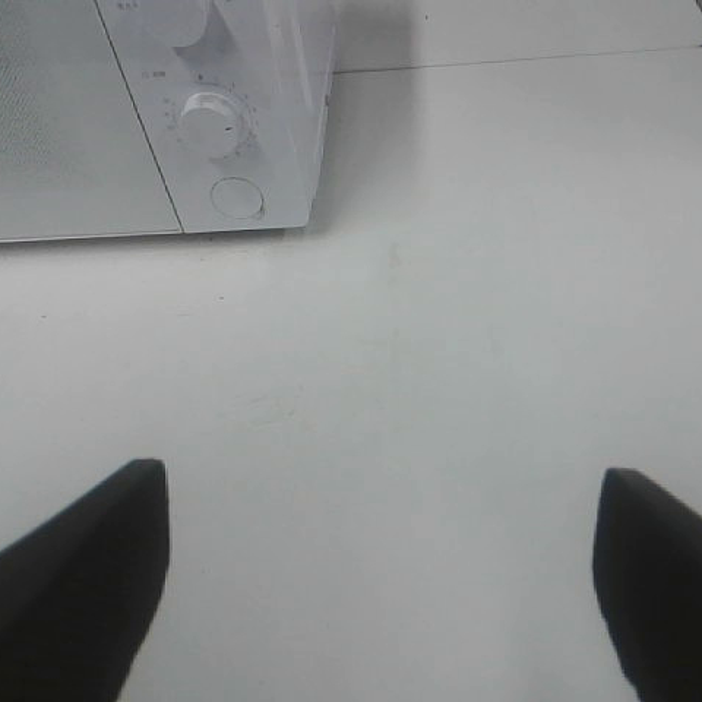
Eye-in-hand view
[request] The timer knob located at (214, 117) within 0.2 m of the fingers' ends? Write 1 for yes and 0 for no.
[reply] 0
